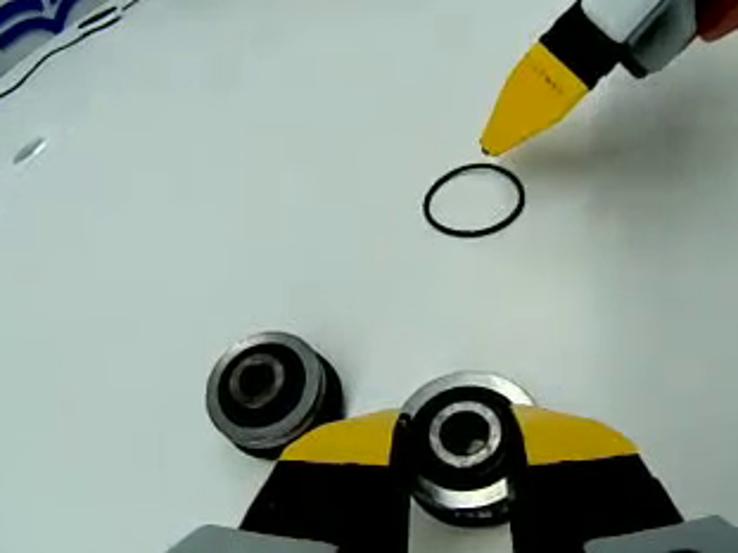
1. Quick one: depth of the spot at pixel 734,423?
About 121 mm.
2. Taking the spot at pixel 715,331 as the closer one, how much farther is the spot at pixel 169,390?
My estimate is 48 mm.
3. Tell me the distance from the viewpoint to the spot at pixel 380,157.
The spot at pixel 380,157 sits about 252 mm away.
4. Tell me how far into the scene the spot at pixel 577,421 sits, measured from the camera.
The camera is 99 mm from the spot at pixel 577,421.
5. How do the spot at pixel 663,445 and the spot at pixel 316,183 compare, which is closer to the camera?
The spot at pixel 663,445, it seems.
